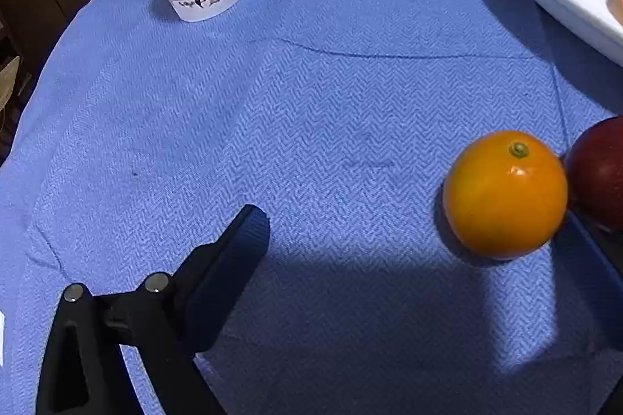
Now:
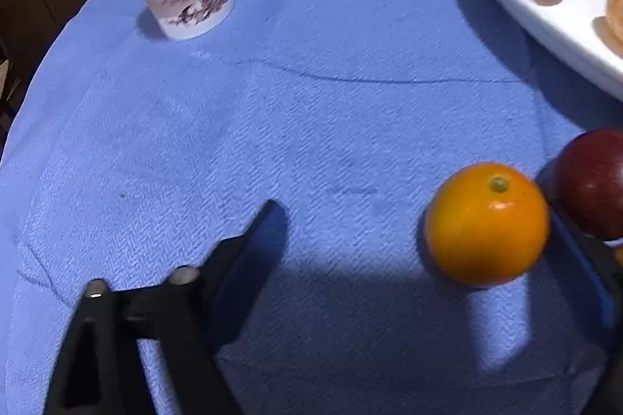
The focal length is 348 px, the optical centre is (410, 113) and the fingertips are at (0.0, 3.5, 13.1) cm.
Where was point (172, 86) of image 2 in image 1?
[186, 67]
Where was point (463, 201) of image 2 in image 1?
[482, 168]
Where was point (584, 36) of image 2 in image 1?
[599, 11]
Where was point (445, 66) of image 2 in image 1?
[460, 42]
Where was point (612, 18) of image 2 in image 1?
out of view
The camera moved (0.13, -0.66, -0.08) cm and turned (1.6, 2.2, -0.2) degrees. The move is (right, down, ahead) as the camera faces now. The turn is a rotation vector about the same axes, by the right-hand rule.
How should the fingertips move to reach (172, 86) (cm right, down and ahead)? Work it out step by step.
Same point in image 1: (186, 67)
Lens distortion: too large to triangulate
Depth by eye ≈ 14.9 cm
Right of the camera ≈ -12.4 cm
Down from the camera ≈ -1.4 cm
Offset = (right, down, depth) - fingertips = (-12.4, -1.4, 14.9) - (0.0, 3.5, 13.1) = (-12.4, -4.9, 1.8) cm
Would the fingertips close on that exact spot? no
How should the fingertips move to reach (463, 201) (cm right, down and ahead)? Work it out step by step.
Same point in image 1: (482, 168)
Lens distortion: small
Without the rotation = (482, 168) rotated by (-1.6, -2.2, 0.2) degrees = (468, 178)
Disparity in y = 178 - 201 = -23 px
Pixels from centre = 178 - 113 = 65 px
Depth = (focal length · move down - pixels from centre · move ahead) / disparity = (348 · (-0.66) - 65 · (-0.08)) / (-23) = (-229.68 - (-5.2)) / (-23) = -224.48 / (-23) = 9.8 cm
Right of the camera = (x - centre x) · depth / focal length = (463 - 410) · 9.8 / 348 = 1.5 cm
Down from the camera = (y - centre y) · depth / focal length = (201 - 113) · 9.8 / 348 = 2.5 cm
Offset = (right, down, depth) - fingertips = (1.5, 2.5, 9.8) - (0.0, 3.5, 13.1) = (1.5, -1.0, -3.3) cm
Would the fingertips close on that exact spot? maybe
